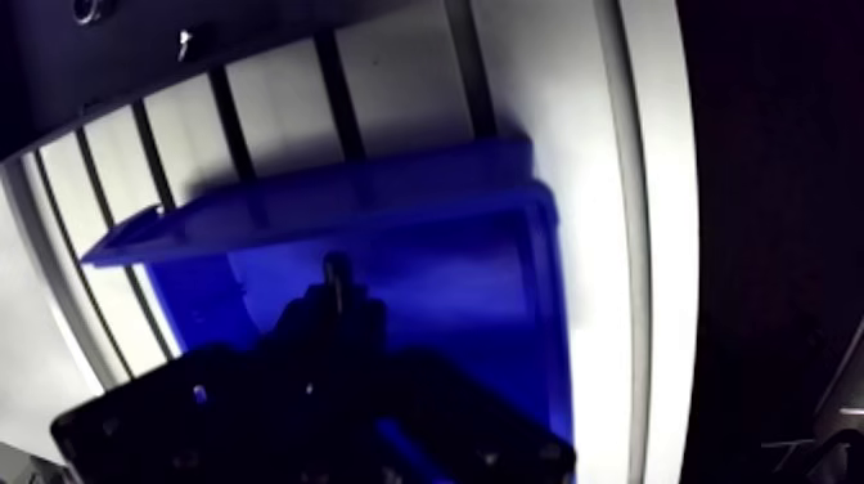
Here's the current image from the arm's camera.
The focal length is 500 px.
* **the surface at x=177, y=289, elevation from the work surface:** 2.9 centimetres.
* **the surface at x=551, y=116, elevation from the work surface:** 0.0 centimetres.
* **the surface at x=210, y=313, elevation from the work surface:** 1.9 centimetres.
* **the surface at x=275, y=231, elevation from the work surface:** 7.1 centimetres.
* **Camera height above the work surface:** 17.1 centimetres.
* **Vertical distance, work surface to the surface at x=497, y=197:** 7.4 centimetres.
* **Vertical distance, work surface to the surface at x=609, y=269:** 0.0 centimetres.
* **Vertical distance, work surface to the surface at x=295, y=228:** 7.2 centimetres.
